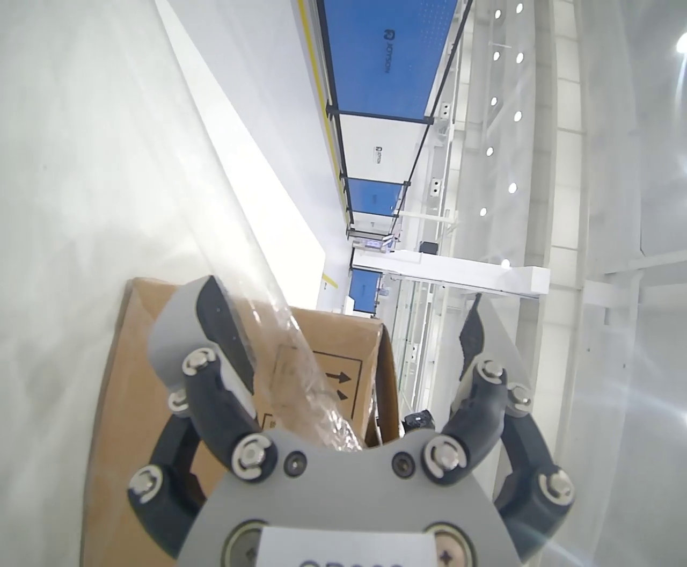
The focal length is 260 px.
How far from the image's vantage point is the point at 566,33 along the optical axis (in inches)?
169.79

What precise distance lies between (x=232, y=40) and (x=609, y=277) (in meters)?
5.594

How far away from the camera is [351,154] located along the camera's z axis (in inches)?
138.22

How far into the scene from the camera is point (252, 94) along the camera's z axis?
4.588 ft

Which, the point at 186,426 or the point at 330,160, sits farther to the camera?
the point at 330,160

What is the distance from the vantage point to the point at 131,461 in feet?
0.448

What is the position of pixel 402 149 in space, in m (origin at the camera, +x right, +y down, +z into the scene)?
(0.646, -1.671, 3.180)

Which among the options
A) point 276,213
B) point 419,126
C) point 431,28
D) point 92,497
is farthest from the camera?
point 419,126

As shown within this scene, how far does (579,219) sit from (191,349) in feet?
19.722

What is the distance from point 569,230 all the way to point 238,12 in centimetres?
544.7

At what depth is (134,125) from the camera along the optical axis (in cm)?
14.0

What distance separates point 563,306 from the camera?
14.333 ft

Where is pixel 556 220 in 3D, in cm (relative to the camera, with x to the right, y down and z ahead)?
(363.7, -110.5, 438.5)

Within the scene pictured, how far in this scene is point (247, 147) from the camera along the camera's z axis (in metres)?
0.261

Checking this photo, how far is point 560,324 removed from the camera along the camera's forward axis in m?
4.365

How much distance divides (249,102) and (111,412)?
169.6 centimetres

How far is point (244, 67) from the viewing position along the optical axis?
1.268 meters

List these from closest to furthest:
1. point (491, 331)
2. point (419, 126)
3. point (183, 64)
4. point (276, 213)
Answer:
point (491, 331)
point (183, 64)
point (276, 213)
point (419, 126)

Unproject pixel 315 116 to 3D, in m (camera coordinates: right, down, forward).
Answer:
(-0.349, -1.669, 2.519)

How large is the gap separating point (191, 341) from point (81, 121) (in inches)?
5.08

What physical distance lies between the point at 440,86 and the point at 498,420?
9.587 feet

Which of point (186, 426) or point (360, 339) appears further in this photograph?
point (360, 339)

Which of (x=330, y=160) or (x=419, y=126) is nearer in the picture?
(x=419, y=126)
